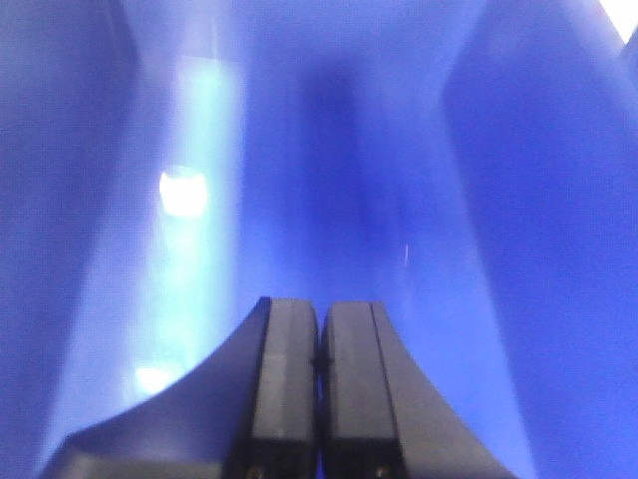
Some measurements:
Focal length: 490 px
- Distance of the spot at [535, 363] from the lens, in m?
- 0.322 m
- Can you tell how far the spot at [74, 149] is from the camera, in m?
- 0.358 m
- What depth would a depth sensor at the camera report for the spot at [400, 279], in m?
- 0.374 m
